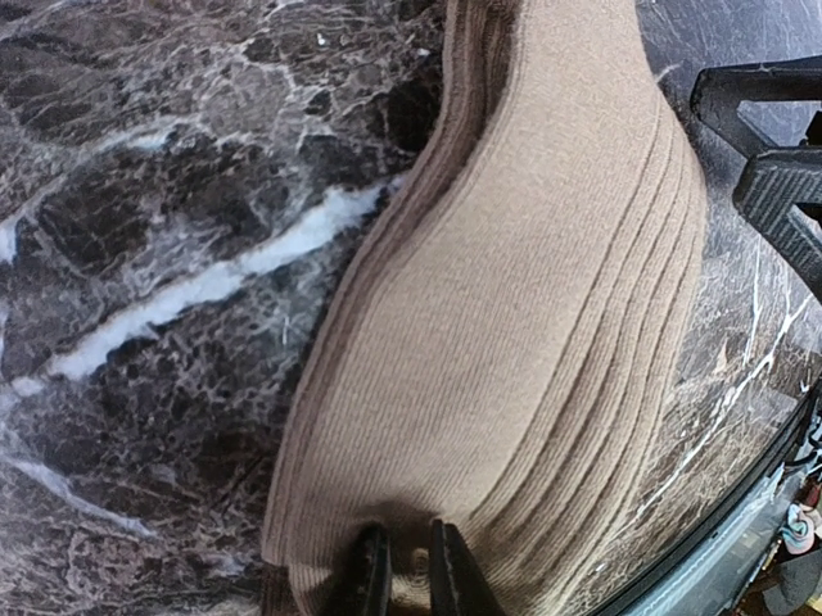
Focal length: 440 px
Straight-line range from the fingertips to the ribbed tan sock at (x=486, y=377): 4.3 centimeters.
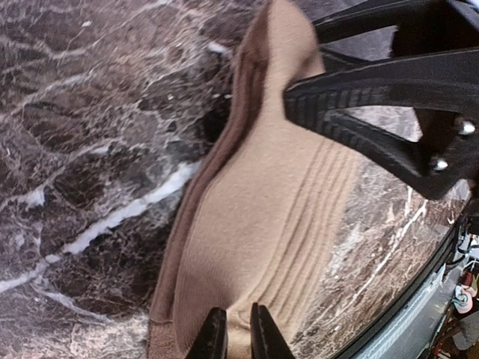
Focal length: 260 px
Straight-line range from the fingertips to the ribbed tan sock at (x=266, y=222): 4.3 centimeters.
